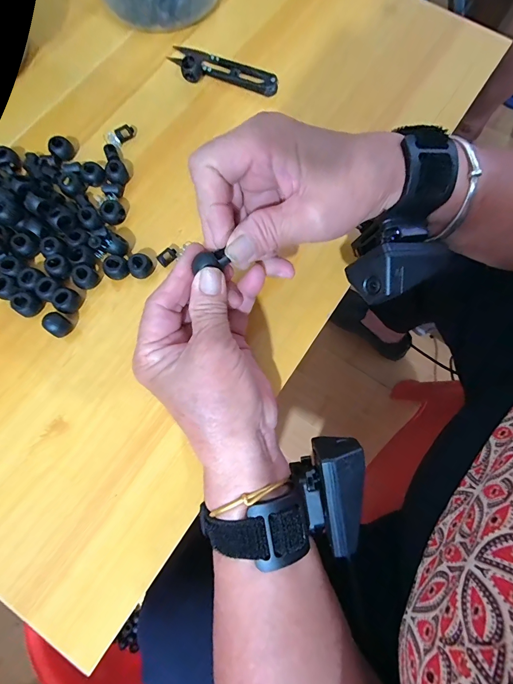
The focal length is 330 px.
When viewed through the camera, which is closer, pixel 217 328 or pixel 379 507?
pixel 217 328

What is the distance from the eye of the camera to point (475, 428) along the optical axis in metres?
0.358

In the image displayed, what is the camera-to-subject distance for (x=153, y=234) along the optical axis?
259mm

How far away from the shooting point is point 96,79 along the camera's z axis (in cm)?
29.9

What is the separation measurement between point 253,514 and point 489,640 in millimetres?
105

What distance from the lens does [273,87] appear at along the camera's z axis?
29.1 centimetres

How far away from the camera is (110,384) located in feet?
0.750

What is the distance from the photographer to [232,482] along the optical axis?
0.169 meters

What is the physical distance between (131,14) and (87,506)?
40.5 cm

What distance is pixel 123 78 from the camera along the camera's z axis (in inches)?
11.78

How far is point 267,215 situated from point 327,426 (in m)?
0.597

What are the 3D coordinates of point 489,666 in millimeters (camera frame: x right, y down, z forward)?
(84, 117, 112)

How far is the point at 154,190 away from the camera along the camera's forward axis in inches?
10.65

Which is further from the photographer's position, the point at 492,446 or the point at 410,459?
the point at 410,459

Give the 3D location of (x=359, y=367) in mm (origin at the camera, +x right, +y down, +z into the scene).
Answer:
(233, 61, 736)

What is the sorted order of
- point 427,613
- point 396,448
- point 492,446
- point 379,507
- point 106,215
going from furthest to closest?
point 396,448 > point 379,507 > point 106,215 > point 492,446 > point 427,613

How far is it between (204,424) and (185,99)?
284 millimetres

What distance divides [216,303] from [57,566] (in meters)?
0.185

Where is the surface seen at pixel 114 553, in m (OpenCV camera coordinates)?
(-0.086, 0.130, 0.196)

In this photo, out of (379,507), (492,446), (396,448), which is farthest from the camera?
(396,448)

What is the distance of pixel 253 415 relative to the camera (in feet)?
0.566

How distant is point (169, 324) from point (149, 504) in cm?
11.5

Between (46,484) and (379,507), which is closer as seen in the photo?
(46,484)
